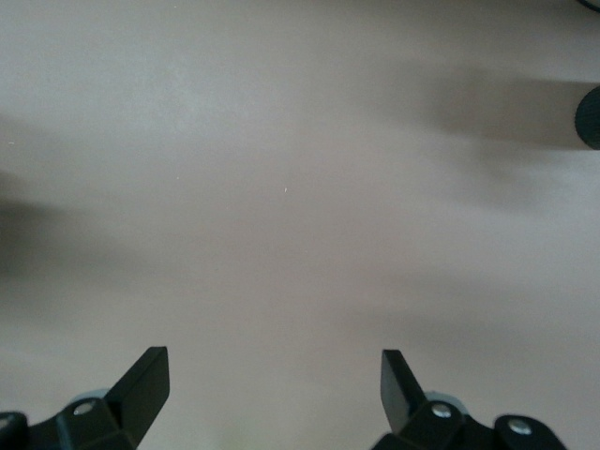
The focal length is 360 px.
Question: How far would I have to move to get from the surface at 59,310 to the surface at 29,33 in a straight line?
1. 0.043 m
2. 0.207 m
3. 0.451 m
4. 0.095 m
Answer: 3

Question: please estimate depth for the surface at 244,104
1. 0.317 m
2. 0.556 m
Answer: 2

Question: What's the distance between the surface at 244,104 and the surface at 557,46?
1. 0.466 m
2. 4.657 m
3. 2.161 m
4. 1.003 m
Answer: 1

Question: Please report the distance between the lens and the surface at 70,122.
1. 0.575 m
2. 1.192 m
Answer: 1

Question: What's the z-distance of the surface at 327,136 from the camera?
1. 0.329 m
2. 0.557 m
Answer: 2

Question: Depth to the surface at 557,46, please.
1. 1.749 m
2. 0.521 m
3. 0.954 m
Answer: 2

